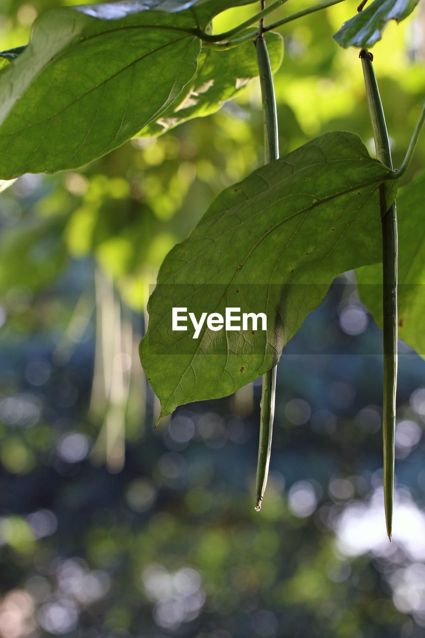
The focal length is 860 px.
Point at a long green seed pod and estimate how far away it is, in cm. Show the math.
Pixel: (386, 282)
Edge pixels: (367, 53), (390, 539)
Size in the image = √((390 − 367)² + (539 − 53)²) = 487 px
Real size ≈ 28.2 cm
Depth = focal length × real size ÷ size in the image = 860 × 28.2 ÷ 487 = 49.8 cm
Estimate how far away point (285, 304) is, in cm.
54.1
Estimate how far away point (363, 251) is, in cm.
54.5
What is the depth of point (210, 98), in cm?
66.3
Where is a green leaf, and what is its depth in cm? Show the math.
Pixel: (262, 266)
Edge pixels: (153, 389), (365, 149)
Size in the image = √((365 − 153)² + (389 − 149)²) = 320 px
Real size ≈ 19.9 cm
Depth = focal length × real size ÷ size in the image = 860 × 19.9 ÷ 320 = 53.5 cm
